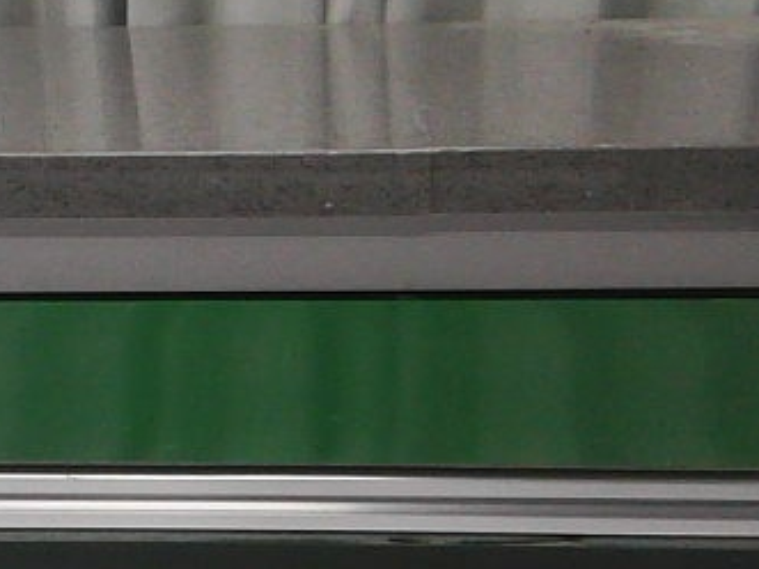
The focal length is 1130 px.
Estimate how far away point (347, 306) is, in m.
0.477
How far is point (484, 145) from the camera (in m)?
0.639
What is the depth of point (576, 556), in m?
0.428
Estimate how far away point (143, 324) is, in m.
0.474
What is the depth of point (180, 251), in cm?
69.1
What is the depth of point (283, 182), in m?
0.650
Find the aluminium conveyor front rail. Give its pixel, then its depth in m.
(159, 503), 0.366 m
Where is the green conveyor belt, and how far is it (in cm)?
(748, 386), 40.3 cm
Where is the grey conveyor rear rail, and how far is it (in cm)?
(523, 262), 68.0 cm
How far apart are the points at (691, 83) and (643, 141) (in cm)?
69.3
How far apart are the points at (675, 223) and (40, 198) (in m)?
0.376
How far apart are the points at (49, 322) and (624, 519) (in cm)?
24.2
